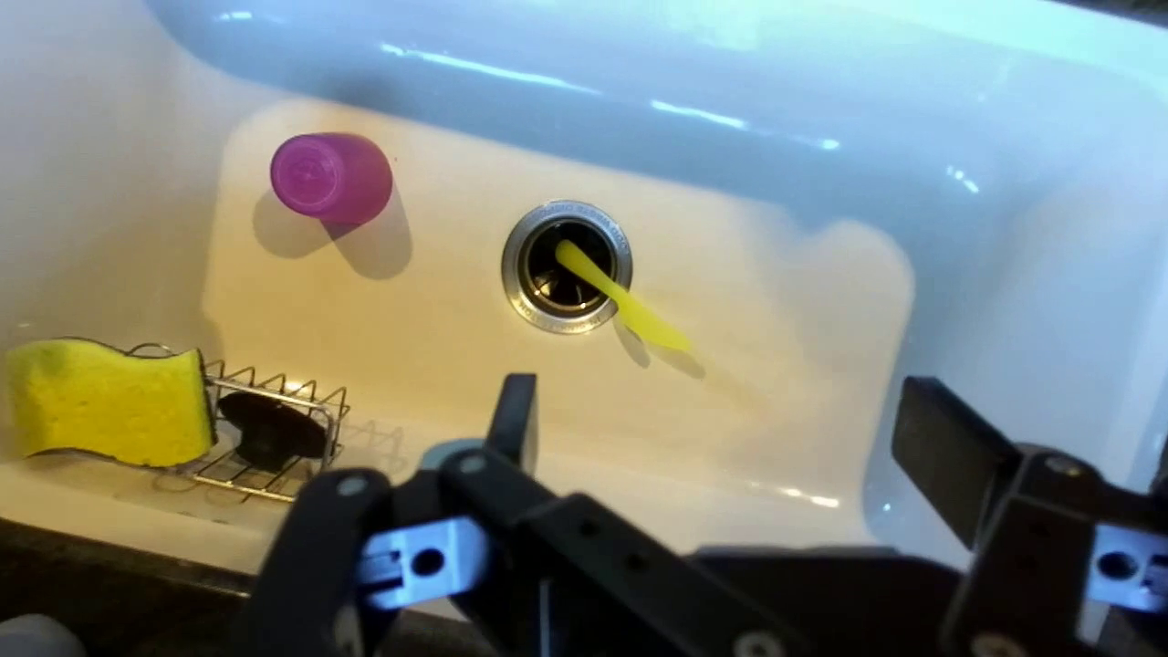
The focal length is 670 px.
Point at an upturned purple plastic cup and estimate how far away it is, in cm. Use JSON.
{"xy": [329, 177], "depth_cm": 47.7}
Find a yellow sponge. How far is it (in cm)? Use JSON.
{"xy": [109, 401], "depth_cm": 42.3}
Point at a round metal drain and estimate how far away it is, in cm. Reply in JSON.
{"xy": [514, 265], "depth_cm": 57.9}
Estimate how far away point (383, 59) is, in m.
0.543
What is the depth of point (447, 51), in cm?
54.2
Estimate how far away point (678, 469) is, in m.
0.590
